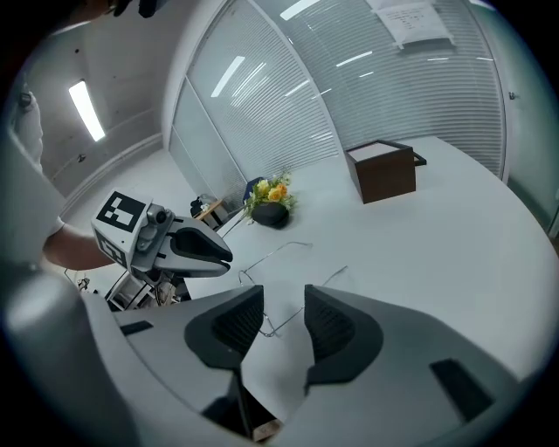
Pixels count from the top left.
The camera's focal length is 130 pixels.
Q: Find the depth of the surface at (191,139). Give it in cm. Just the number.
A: 158.8
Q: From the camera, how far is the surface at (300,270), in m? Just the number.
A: 0.217
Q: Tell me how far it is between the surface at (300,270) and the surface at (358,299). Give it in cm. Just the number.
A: 15.0
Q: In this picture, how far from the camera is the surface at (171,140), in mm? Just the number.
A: 2010
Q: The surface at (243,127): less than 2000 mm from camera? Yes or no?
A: yes
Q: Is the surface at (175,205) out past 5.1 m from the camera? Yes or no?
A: no
